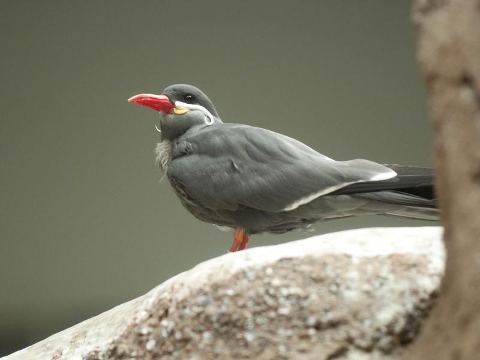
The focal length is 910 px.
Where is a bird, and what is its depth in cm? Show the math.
Position in the image: (272, 173)
Edges: (128, 101), (437, 216)
Apparent span = √((437 − 128)² + (216 − 101)²) = 330 px
Real span ≈ 33.0 cm
Depth = focal length × real span / apparent span = 910 × 33.0 / 330 = 91.0 cm
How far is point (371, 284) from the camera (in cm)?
64.9
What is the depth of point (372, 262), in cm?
65.9
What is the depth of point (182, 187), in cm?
92.7
